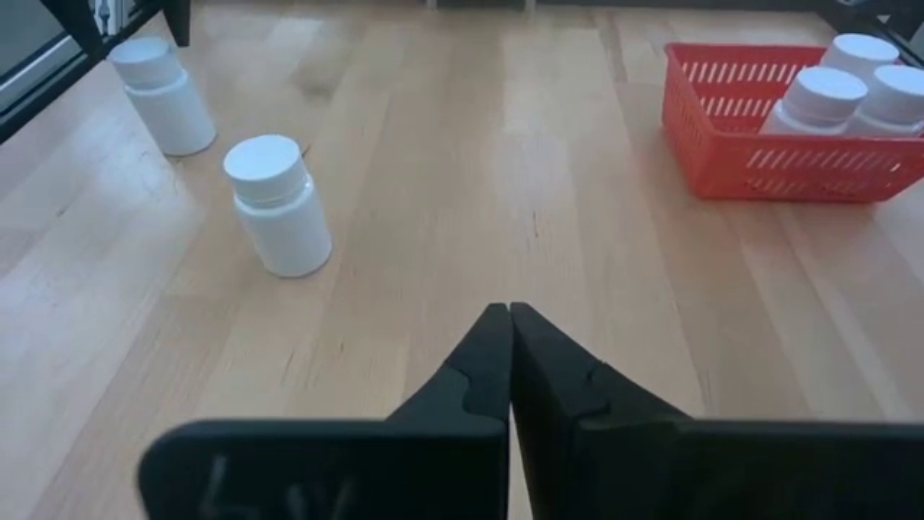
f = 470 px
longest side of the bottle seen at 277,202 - 7.7 centimetres
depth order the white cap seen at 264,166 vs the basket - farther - The basket
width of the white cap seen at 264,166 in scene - 3.4 centimetres
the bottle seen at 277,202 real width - 3.8 centimetres
